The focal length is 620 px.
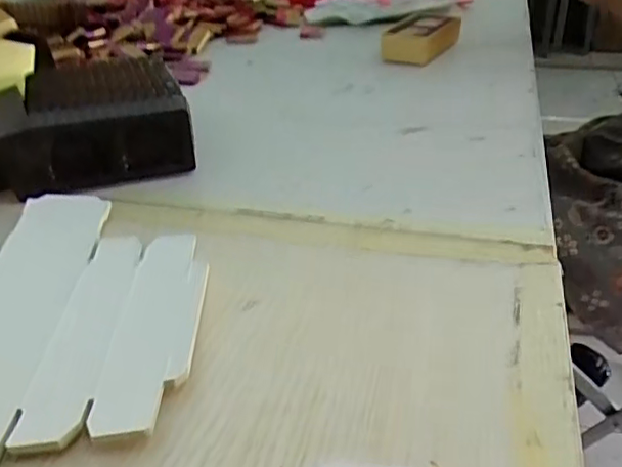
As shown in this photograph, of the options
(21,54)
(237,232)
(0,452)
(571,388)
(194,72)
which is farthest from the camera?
(194,72)

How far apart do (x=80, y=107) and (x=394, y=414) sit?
0.316 m

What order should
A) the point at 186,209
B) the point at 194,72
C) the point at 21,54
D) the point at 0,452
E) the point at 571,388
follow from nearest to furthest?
the point at 0,452 → the point at 571,388 → the point at 186,209 → the point at 21,54 → the point at 194,72

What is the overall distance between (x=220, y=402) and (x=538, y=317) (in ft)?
0.547

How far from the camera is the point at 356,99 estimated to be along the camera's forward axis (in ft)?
2.217

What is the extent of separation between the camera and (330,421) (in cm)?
26.7

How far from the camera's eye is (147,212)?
429 mm

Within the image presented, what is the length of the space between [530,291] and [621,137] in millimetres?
619

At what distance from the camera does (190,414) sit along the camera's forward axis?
0.276 m

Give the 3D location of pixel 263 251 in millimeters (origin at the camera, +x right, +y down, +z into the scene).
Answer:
(-28, 11, 374)

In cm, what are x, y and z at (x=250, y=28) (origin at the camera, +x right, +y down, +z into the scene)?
(-8.2, -27.9, 85.1)

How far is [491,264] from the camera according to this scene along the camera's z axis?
1.196 feet

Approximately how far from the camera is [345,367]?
0.295 m

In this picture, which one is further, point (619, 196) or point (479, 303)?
point (619, 196)

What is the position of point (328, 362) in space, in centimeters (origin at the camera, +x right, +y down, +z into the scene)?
(0.9, 6.1, 29.8)

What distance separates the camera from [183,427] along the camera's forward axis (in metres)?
0.270

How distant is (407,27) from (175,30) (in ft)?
0.966

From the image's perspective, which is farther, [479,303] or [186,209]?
[186,209]

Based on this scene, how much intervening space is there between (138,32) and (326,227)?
0.498m

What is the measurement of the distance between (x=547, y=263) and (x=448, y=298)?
2.75 inches

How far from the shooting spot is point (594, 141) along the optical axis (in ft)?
2.890

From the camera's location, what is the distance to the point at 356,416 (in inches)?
10.57

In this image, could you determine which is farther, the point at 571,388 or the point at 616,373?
the point at 616,373
